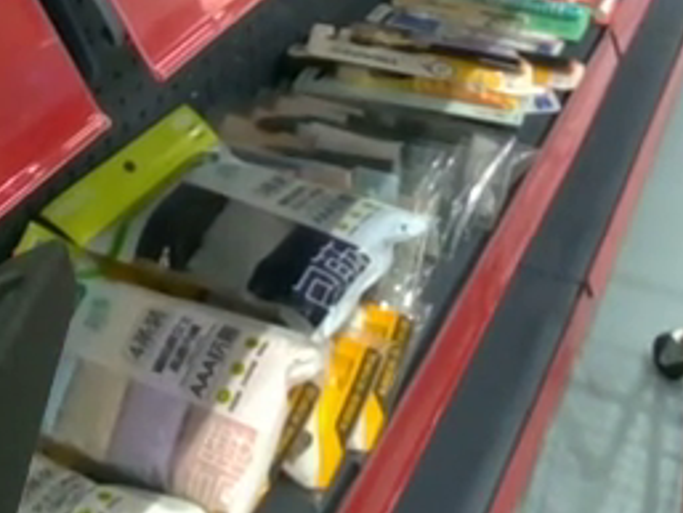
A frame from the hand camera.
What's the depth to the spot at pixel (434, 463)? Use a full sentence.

From the lens, the spot at pixel (434, 463) is about 1004 mm away.

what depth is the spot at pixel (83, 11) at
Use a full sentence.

In camera coordinates, the spot at pixel (83, 11) has a depth of 200 mm.

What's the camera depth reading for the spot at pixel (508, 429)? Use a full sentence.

The depth of the spot at pixel (508, 429) is 1040 mm.

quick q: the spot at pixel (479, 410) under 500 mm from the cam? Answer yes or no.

No

